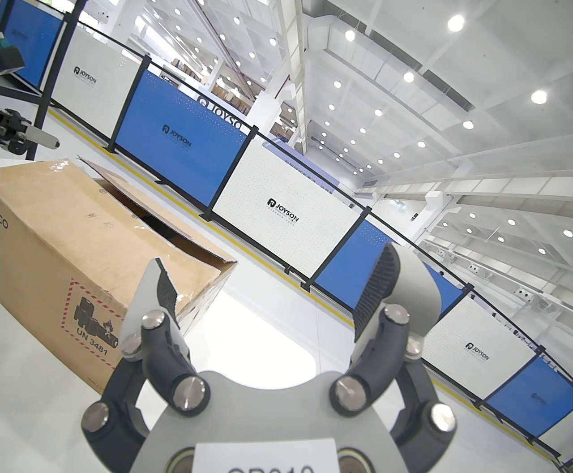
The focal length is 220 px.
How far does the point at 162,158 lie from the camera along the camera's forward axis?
2500 millimetres

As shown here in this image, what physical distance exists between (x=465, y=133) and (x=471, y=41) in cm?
236.6

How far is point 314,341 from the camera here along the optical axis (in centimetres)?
175.0

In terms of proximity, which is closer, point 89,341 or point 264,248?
point 89,341

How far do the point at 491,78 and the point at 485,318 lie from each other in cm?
439.3

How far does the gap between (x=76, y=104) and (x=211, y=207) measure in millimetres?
1913

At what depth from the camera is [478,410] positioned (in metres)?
2.44

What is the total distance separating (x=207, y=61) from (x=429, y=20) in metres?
6.39

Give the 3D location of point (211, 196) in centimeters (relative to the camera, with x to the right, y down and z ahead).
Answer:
(-80.5, -47.6, 256.3)

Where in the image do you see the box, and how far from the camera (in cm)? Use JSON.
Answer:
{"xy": [67, 233], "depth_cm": 24.0}

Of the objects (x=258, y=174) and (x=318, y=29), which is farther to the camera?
(x=318, y=29)

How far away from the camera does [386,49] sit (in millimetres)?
4426

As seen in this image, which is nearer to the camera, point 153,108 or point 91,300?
point 91,300

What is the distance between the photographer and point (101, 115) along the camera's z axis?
7.521 ft

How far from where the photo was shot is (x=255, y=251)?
8.425ft

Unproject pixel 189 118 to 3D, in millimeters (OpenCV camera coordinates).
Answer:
(-993, -1324, 2356)

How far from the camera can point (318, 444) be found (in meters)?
0.05

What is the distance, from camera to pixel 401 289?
0.08 meters
